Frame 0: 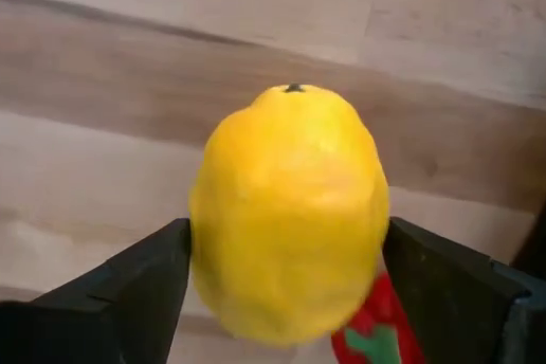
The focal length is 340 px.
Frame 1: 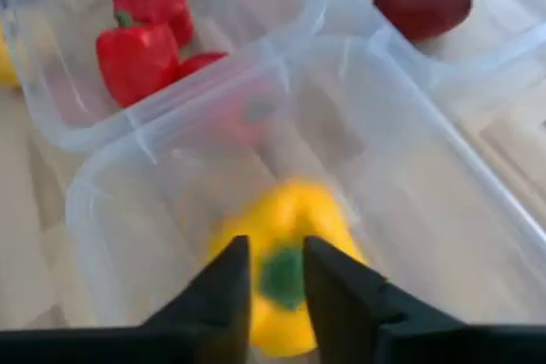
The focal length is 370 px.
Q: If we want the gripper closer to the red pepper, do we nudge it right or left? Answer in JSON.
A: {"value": "left"}
